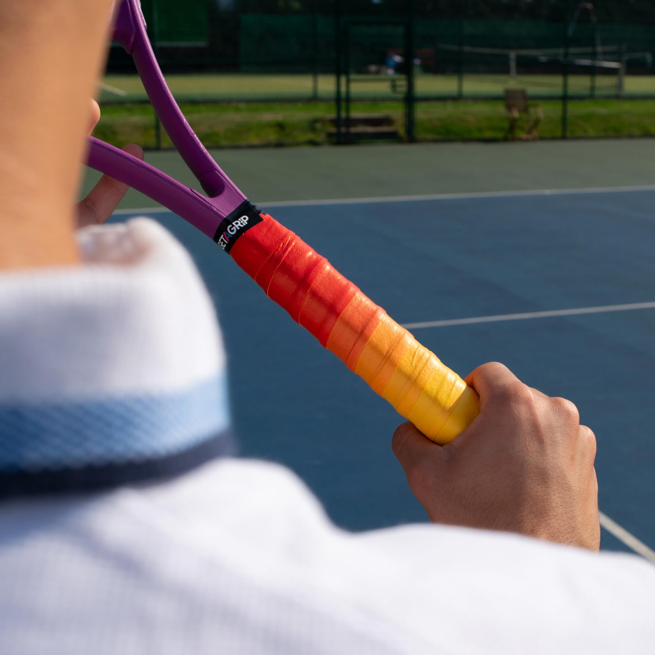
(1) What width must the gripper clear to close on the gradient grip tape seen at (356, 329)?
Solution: 1.2 inches
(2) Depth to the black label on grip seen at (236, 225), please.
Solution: 27.2 inches
